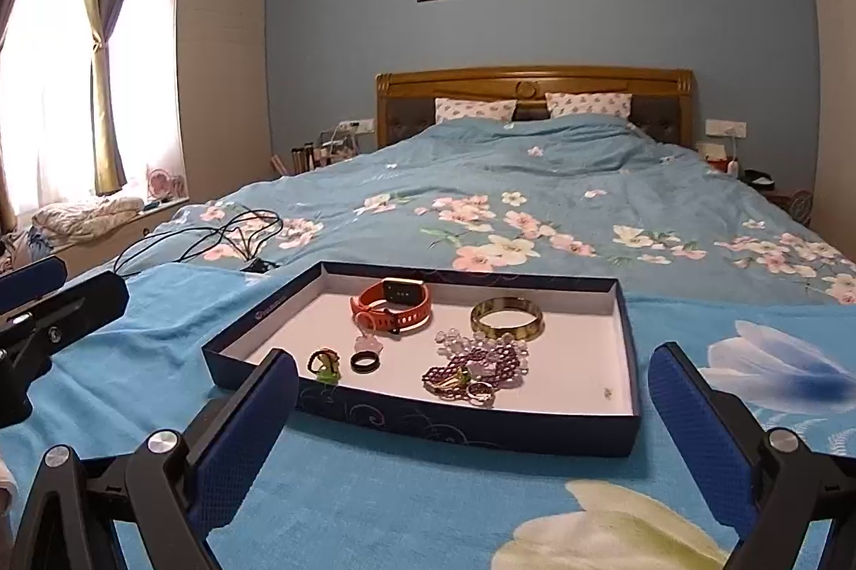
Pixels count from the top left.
What's the actual width across the orange watch? Tell me briefly. -> It measures about 0.07 metres.
Find the distance between the box and the camera. Tell me briefly. -> 0.27 metres, roughly.
Estimate how far from the lens the orange watch is. Tell me briefly. -> Roughly 0.35 metres.
